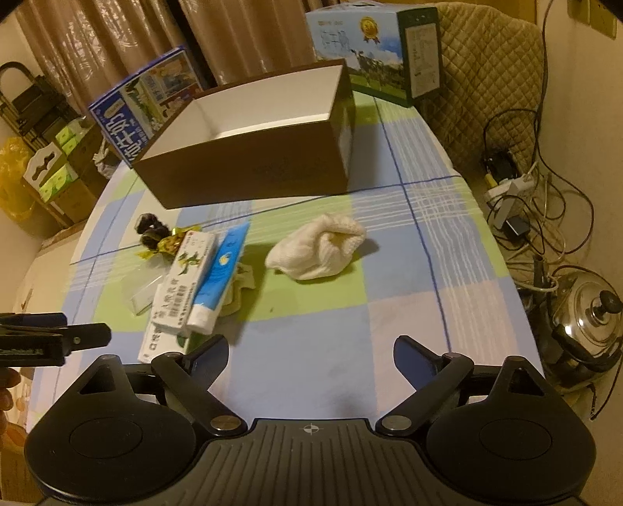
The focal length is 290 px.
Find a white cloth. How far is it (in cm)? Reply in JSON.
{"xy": [319, 250], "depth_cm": 30.1}
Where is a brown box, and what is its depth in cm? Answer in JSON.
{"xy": [275, 134], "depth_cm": 32.1}
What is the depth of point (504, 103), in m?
0.571
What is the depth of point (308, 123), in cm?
30.4
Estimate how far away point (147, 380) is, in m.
0.077
